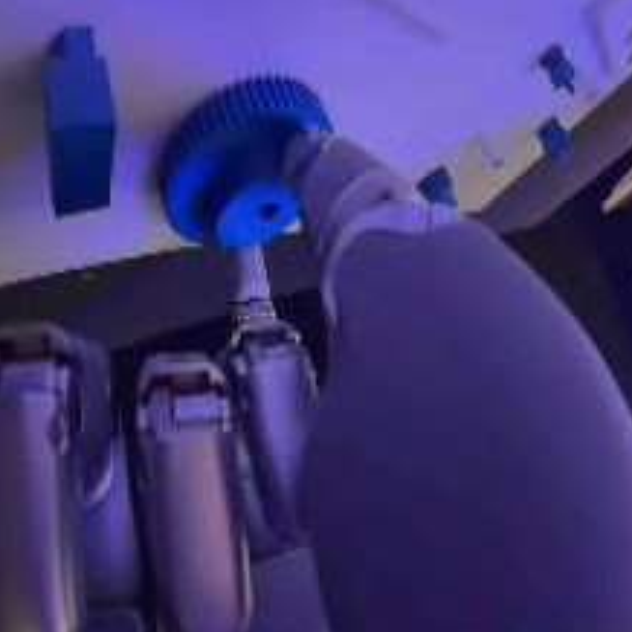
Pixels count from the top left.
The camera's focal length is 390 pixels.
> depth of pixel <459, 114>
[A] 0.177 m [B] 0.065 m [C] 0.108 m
A
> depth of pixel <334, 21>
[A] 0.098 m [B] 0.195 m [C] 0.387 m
A
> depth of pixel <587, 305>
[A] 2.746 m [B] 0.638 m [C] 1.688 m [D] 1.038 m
C
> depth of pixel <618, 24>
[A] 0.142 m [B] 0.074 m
A
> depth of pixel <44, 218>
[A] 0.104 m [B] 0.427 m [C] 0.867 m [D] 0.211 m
A
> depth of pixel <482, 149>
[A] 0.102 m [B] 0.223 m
B
